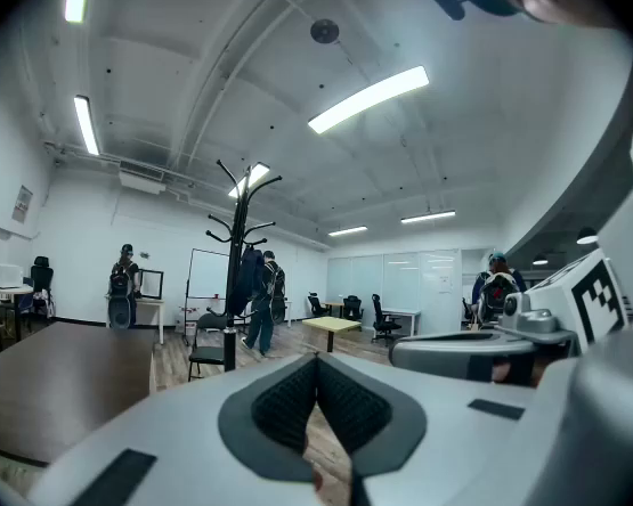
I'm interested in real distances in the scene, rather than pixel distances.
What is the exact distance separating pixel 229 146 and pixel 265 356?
150.95 inches

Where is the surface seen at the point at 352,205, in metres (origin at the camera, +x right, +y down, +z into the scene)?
(1.076, -1.408, 4.991)

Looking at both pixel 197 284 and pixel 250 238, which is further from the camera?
pixel 250 238

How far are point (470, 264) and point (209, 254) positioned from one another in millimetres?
6016

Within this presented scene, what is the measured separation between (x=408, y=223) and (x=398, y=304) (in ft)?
7.78

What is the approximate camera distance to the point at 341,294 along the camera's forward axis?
214.22 inches

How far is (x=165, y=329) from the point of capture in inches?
105.67

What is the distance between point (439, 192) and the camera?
3.57 m

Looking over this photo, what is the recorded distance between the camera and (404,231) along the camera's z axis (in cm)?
479.6

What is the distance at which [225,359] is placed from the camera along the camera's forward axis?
1.945 ft

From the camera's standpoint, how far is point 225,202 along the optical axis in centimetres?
382.0

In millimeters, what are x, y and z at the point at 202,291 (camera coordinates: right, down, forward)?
(-2154, 696, 2830)

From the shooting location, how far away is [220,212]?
12.076 ft

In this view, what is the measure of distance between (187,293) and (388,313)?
4323mm

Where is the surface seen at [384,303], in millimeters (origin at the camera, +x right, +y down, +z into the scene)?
(1922, 1400, 4506)

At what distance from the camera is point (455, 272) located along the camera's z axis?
12.002 feet

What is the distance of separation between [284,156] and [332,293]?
4280 millimetres

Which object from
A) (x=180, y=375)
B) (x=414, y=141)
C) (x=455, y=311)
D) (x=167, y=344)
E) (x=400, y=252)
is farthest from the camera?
(x=400, y=252)

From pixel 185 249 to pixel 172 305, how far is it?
49.78 inches

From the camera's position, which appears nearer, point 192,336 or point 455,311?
point 192,336

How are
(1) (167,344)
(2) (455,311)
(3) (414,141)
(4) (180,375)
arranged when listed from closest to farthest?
(4) (180,375), (1) (167,344), (3) (414,141), (2) (455,311)

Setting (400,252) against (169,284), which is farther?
(400,252)

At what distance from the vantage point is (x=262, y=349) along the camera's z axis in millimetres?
2596
